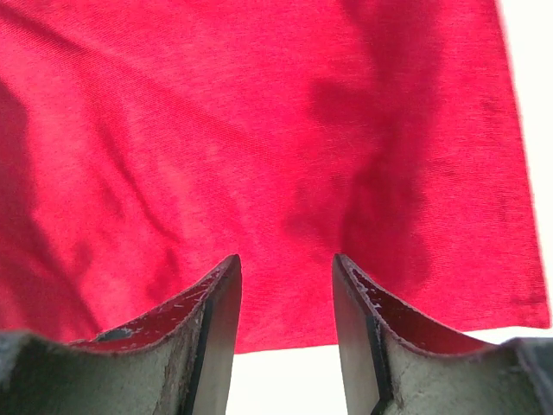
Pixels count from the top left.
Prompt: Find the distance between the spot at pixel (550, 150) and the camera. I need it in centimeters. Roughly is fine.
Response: 12cm

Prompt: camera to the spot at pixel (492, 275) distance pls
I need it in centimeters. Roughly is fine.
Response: 13cm

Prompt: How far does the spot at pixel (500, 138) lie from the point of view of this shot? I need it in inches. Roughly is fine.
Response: 5in

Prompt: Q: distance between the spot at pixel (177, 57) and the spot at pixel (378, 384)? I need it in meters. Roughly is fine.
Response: 0.15m

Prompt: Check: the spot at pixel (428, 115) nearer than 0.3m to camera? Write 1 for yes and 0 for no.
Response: 1

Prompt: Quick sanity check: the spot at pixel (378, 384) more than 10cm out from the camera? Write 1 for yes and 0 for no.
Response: 0

